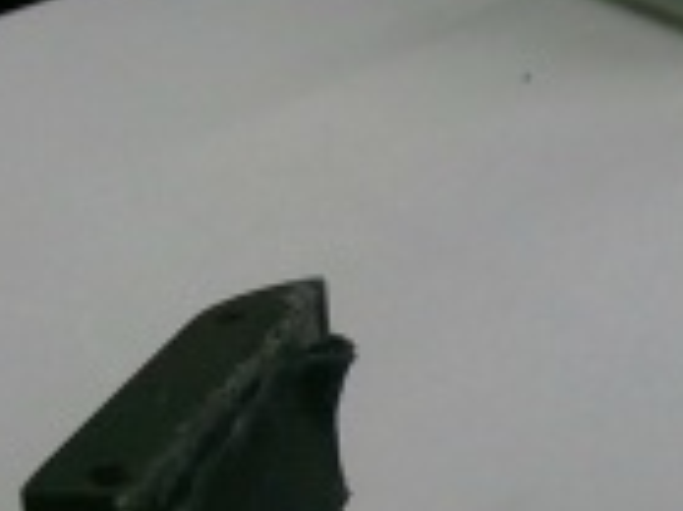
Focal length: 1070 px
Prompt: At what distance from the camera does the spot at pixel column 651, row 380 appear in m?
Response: 0.212 m

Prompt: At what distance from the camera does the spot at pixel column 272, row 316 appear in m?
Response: 0.096 m

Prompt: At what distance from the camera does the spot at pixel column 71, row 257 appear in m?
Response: 0.299 m

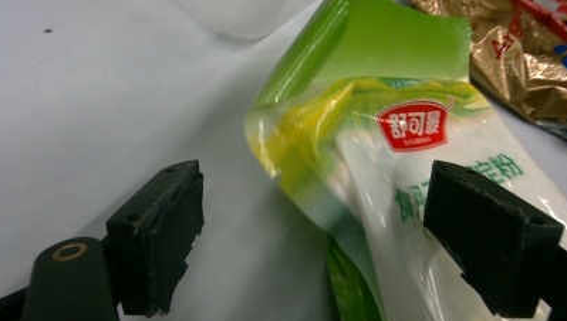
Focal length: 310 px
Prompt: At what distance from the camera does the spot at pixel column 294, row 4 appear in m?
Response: 0.168 m

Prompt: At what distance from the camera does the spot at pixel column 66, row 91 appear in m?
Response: 0.118 m

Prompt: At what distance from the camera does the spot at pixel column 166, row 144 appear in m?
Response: 0.122 m

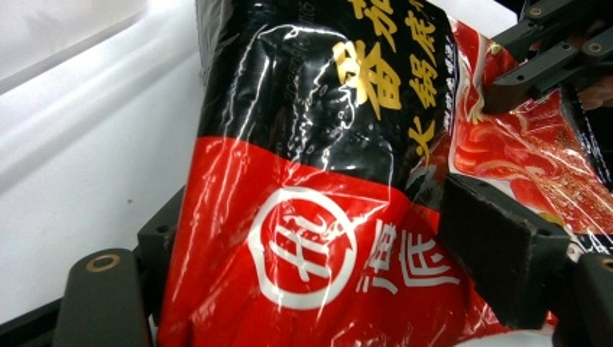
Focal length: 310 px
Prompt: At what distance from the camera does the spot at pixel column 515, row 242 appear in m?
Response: 0.065 m

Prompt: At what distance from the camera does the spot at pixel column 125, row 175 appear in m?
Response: 0.105 m

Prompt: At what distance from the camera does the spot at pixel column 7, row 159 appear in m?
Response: 0.095 m

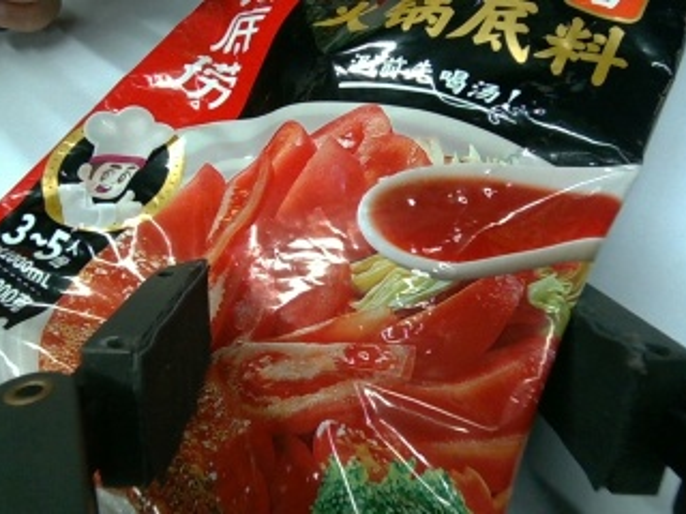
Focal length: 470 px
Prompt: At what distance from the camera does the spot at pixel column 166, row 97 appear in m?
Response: 0.144 m

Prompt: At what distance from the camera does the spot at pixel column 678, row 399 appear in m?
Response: 0.068 m

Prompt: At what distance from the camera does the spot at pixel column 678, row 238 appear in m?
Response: 0.116 m

